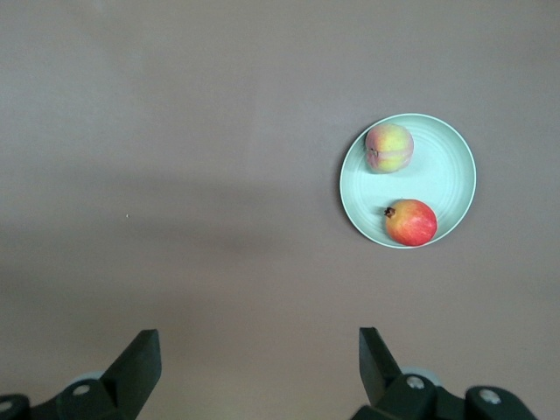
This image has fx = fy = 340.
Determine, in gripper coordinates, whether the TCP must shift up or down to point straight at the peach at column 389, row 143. up
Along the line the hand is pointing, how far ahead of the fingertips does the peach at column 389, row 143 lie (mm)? 355
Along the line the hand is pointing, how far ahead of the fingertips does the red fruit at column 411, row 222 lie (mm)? 363
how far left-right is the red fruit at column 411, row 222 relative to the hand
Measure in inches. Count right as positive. 8
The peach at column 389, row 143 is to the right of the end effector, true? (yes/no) yes
